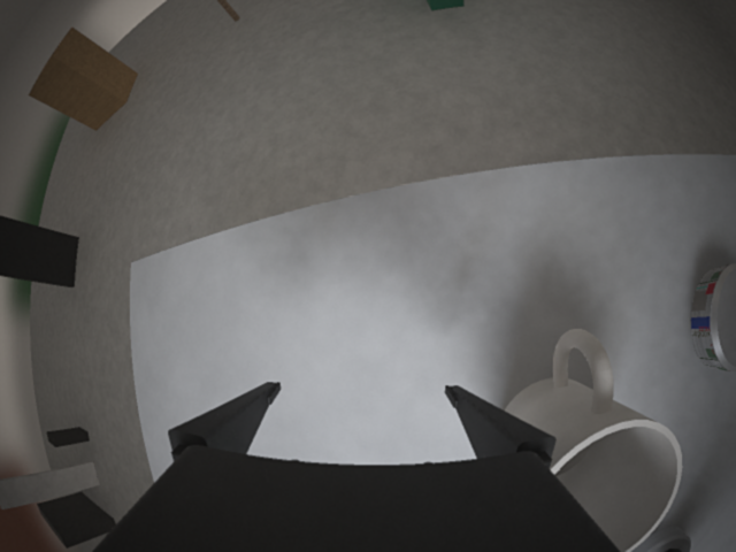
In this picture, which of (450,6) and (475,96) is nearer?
(475,96)

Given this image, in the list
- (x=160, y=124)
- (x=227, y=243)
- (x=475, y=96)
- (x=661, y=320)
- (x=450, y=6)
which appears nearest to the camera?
(x=661, y=320)

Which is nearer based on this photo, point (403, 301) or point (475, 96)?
point (403, 301)

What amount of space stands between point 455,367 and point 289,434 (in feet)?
0.484

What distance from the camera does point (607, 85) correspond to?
0.835m

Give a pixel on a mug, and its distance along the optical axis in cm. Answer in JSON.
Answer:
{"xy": [610, 459], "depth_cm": 13.1}

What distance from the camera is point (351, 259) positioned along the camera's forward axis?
0.780 ft

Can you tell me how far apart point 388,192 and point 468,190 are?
0.205 feet

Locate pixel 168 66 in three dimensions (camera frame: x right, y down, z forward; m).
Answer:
(-1.597, -1.680, 1.716)

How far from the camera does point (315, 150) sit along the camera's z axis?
113.8 centimetres

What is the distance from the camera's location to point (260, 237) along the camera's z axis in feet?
0.870

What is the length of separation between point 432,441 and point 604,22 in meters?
1.915

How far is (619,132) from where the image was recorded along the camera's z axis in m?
0.811

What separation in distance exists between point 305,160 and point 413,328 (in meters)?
1.085

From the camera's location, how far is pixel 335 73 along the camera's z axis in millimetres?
1183

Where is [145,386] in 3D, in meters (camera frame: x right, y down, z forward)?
(-0.268, 0.134, 0.290)

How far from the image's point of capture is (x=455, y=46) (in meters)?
1.041

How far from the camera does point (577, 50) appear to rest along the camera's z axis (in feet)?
2.901
